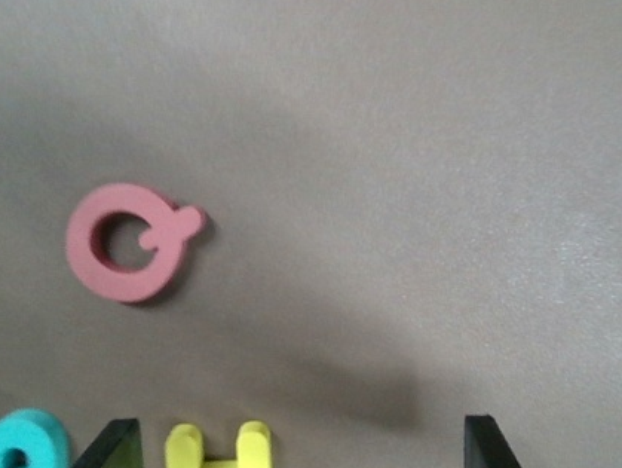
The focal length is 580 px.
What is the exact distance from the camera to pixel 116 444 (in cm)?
13.7

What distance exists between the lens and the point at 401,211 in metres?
0.165

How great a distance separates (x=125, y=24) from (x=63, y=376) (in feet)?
0.341

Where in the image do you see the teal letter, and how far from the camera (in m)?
(2,452), 0.167 m

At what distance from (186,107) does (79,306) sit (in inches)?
2.59

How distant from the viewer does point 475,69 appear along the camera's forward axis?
0.162 metres

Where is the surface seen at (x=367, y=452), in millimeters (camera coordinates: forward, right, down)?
(170, 17, 64)

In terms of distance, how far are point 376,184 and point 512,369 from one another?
0.221 feet

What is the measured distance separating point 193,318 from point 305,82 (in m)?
0.076

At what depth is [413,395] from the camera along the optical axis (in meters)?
0.169

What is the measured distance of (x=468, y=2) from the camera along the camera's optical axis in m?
0.161

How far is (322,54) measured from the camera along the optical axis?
164mm

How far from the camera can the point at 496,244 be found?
6.49 inches

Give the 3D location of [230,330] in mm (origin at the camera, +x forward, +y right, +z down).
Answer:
(170, -23, 28)

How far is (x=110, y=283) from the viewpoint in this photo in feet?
0.533
